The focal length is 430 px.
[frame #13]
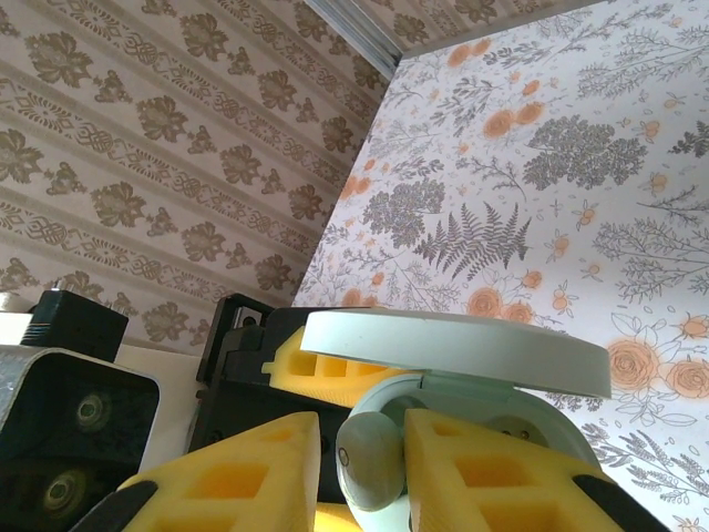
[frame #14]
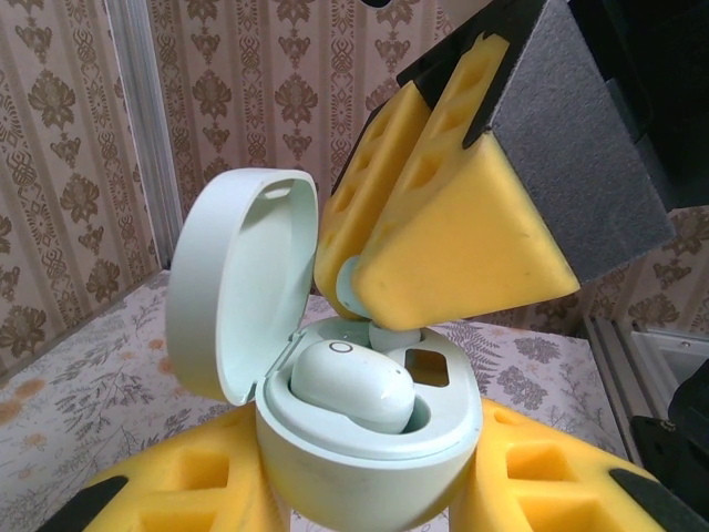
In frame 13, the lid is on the right.
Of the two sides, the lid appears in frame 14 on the left.
